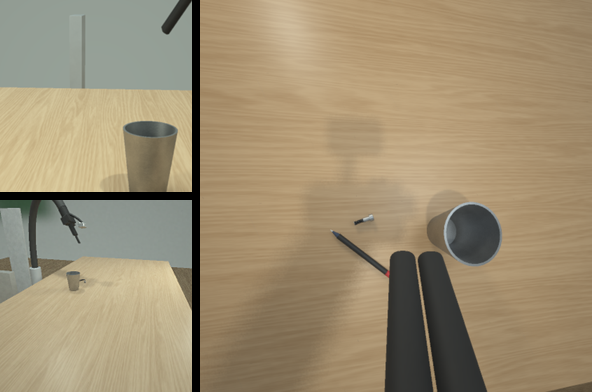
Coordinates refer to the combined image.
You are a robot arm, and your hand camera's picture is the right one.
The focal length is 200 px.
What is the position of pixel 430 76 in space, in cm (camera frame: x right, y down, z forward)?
(6.9, -23.8, 39.4)

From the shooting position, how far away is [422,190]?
1.168 ft

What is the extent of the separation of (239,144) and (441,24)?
45.7 cm

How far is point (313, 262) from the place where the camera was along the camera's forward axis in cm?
30.8

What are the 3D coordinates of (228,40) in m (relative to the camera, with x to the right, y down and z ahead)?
(-0.283, -0.263, 0.334)

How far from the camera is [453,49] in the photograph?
413mm

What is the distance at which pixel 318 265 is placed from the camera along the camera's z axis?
30.9 centimetres

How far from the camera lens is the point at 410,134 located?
367 millimetres

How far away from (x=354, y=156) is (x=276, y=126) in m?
0.136

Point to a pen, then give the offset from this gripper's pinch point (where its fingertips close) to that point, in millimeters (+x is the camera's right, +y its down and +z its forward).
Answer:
(361, 253), offset (-64, 65, 229)

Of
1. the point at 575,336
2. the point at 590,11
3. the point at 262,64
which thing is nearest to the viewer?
the point at 262,64

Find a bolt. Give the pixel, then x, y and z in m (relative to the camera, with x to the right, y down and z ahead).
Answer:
(365, 219), at (-0.049, 0.038, 0.321)

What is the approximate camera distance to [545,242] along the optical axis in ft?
1.263

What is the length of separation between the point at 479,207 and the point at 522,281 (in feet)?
0.698

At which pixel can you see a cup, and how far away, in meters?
[466,233], 0.323 meters

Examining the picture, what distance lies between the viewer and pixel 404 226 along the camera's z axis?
0.341 metres

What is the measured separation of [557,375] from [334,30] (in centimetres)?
74.6

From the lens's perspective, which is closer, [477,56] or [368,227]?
[368,227]

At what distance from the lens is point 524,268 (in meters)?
0.369

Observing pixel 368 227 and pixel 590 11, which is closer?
pixel 368 227
